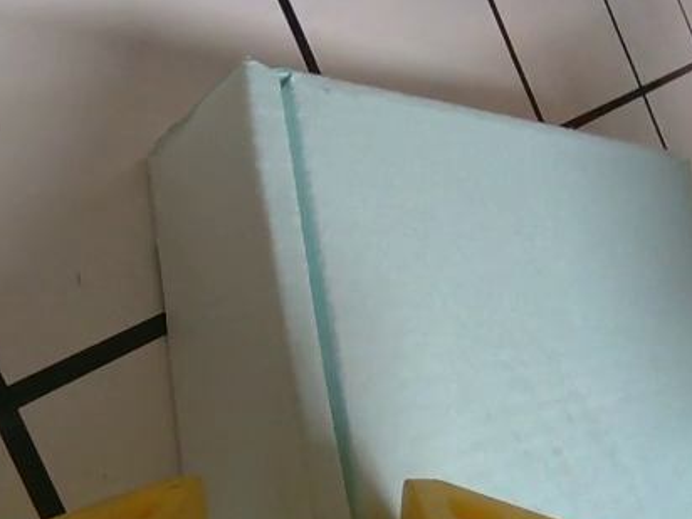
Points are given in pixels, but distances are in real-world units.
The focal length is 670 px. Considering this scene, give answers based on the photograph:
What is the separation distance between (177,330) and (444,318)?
0.156 feet

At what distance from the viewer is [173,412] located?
0.395 feet

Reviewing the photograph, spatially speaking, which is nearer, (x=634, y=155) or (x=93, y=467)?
(x=93, y=467)

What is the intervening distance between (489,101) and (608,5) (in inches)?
5.12

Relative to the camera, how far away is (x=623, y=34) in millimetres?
313

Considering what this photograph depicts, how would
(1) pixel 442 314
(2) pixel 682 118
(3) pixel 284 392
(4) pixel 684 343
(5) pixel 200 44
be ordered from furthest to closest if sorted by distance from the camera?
(2) pixel 682 118, (4) pixel 684 343, (5) pixel 200 44, (1) pixel 442 314, (3) pixel 284 392

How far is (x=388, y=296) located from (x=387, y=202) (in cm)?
1.6

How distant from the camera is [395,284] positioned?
108mm

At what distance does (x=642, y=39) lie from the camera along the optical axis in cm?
32.8

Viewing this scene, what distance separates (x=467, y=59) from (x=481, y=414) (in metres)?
0.139

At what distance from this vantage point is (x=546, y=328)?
0.132m

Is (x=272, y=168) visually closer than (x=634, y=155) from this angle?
Yes

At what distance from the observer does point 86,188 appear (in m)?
0.119

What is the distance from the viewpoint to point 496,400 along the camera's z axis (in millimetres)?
117

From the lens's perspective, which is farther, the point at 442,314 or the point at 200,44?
the point at 200,44

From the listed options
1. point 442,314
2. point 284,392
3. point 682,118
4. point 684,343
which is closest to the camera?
point 284,392

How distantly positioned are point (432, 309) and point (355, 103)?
37mm

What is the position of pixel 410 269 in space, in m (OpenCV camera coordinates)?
(0.011, 0.002, 0.111)

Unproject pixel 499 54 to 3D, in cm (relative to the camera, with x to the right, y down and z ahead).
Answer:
(5.2, -7.0, 23.2)

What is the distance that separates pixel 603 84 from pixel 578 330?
0.587 ft

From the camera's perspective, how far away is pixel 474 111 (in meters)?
0.136

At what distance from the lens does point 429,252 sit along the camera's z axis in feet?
0.379

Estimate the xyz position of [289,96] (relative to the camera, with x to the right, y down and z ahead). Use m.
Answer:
(-0.009, -0.025, 0.104)
